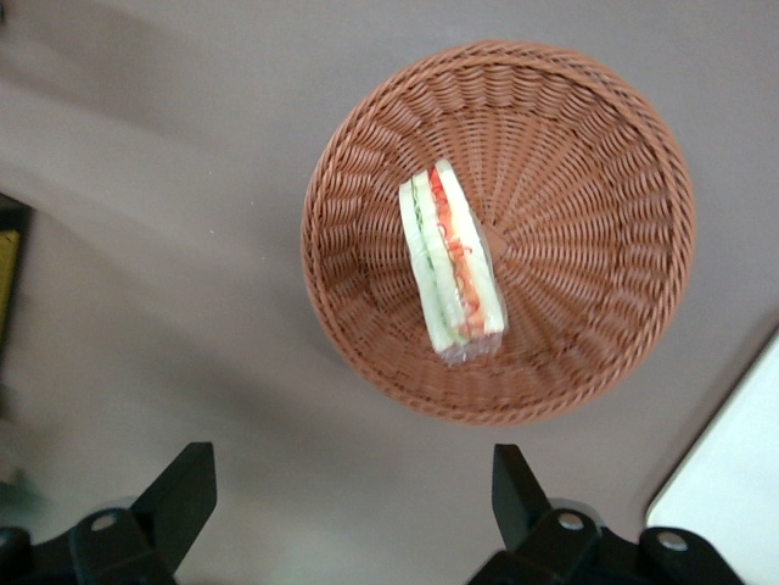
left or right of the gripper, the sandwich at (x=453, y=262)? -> right
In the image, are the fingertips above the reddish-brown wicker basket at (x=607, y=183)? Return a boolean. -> false
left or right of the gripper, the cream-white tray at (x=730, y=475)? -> right
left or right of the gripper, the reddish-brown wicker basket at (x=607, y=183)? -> right
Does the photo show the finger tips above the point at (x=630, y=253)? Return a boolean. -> false
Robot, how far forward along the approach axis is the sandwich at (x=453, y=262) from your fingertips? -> about 17.0cm
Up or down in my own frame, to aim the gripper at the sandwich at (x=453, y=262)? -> up
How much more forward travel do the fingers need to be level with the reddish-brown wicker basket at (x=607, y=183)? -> about 23.3cm
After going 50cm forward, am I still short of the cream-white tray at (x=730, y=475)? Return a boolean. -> false
